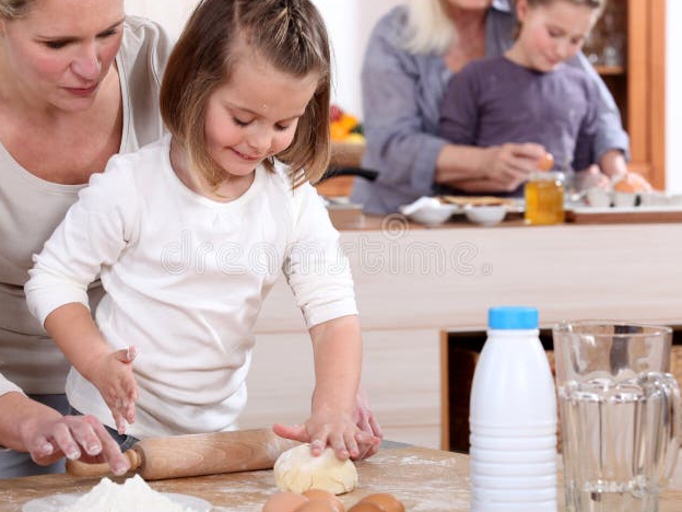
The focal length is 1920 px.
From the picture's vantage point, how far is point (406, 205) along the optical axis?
548 centimetres

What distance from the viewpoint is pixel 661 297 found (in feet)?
14.7

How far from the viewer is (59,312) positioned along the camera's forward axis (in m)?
2.10

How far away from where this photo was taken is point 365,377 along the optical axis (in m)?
4.30

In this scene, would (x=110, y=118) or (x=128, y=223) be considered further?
(x=110, y=118)

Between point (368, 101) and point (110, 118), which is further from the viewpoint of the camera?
point (368, 101)

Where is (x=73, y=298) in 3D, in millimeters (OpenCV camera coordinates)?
(-300, 47, 2151)

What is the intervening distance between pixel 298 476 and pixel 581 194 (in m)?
3.15

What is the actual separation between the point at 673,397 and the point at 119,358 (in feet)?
2.12

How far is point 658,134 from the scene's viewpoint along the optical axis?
7.75 m

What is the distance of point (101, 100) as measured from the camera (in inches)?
104

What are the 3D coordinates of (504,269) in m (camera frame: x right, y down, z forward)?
(0.37, 0.03, 4.34)

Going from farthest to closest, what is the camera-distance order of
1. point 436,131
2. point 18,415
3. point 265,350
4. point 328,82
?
point 436,131 > point 265,350 > point 328,82 > point 18,415

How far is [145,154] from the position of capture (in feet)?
7.59

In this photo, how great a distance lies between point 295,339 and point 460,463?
2.20 meters

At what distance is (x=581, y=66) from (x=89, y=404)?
3631 mm

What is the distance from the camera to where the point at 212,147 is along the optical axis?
2.25 metres

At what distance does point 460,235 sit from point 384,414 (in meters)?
0.43

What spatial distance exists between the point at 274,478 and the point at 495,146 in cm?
356

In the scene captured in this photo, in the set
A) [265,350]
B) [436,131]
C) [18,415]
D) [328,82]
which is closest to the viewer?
[18,415]

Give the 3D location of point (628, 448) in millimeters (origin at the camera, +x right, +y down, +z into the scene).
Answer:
(230, 153, 1537)

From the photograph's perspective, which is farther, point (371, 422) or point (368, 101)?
point (368, 101)

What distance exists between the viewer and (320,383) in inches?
86.3
